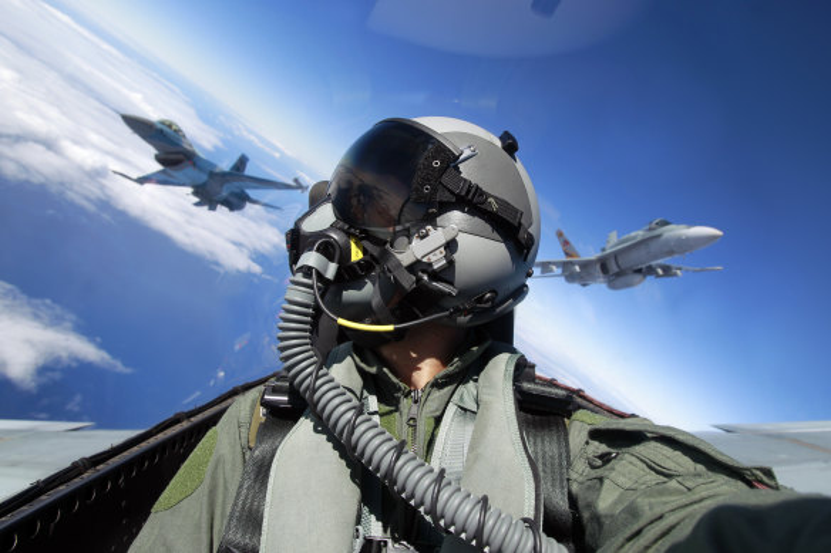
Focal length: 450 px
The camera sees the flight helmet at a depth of 53.6 cm.
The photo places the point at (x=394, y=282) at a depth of 52.5 cm.
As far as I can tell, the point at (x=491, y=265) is 54.8 cm from the camera.
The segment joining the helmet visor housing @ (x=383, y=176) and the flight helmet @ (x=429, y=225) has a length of 8.6 cm.
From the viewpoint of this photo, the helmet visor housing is 55.6 cm away.
